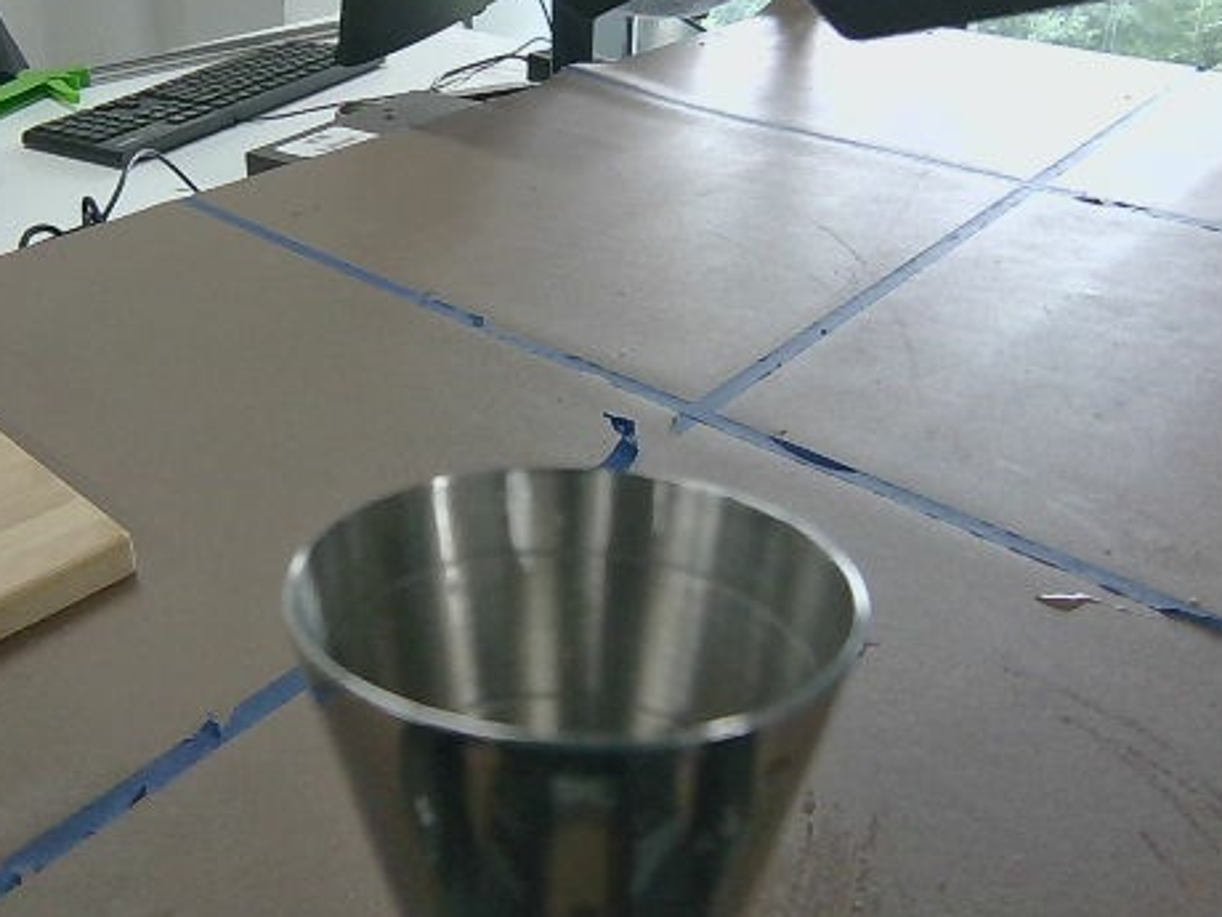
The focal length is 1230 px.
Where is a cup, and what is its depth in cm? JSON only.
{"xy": [577, 673], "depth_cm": 16.8}
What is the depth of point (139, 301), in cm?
66.6
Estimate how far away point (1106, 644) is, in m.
0.416
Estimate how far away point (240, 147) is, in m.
1.226
